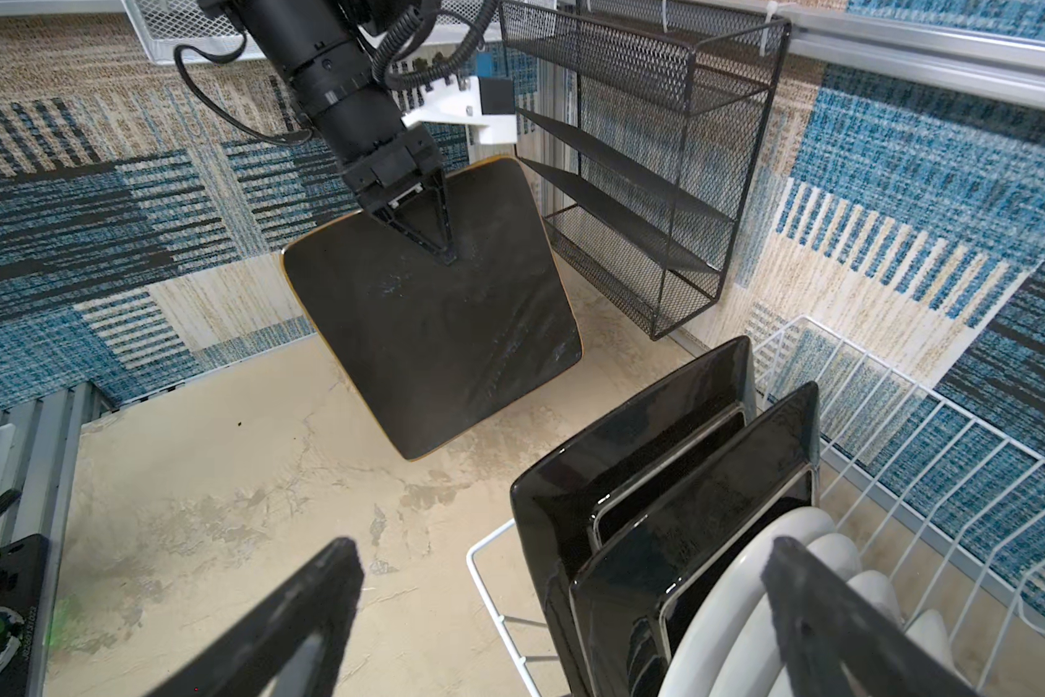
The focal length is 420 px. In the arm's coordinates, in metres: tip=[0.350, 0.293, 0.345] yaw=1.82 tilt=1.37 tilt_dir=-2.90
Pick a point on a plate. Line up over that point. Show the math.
Plate: pixel (642, 585)
Where the gripper would land: below the picture
Error right in the picture ~ 0.043 m
Error up in the picture ~ 0.048 m
Picture right, in the arm's axes = (cos(yaw), sin(yaw)) = (cos(1.82), sin(1.82)) = (-0.247, 0.969)
Picture up, in the arm's axes = (-sin(yaw), cos(yaw)) = (-0.969, -0.247)
Move = error right * picture right + error up * picture up = 0.043 * (-0.247, 0.969) + 0.048 * (-0.969, -0.247) = (-0.057, 0.030) m
Target = tip + move = (0.350, 0.293) + (-0.057, 0.030) = (0.293, 0.323) m
Length of the move = sqrt((-0.057)**2 + 0.030**2) = 0.064 m
Lined up to begin with (within 0.02 m)? 0.064 >= 0.02, so no
